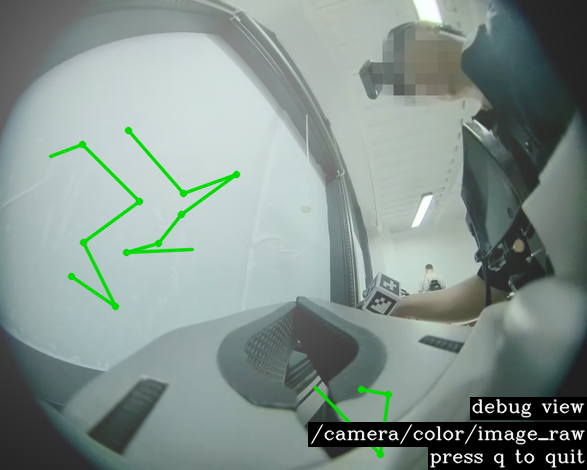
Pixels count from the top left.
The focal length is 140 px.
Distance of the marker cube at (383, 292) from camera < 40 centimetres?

yes

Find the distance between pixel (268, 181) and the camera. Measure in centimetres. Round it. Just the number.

28

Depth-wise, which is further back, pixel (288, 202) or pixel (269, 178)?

pixel (288, 202)

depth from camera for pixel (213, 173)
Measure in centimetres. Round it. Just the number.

17

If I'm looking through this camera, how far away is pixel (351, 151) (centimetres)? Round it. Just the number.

145

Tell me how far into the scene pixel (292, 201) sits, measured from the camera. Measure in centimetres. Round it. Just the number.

35

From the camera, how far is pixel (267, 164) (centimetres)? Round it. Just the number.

28

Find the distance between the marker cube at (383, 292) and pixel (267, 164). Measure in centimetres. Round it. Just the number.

38

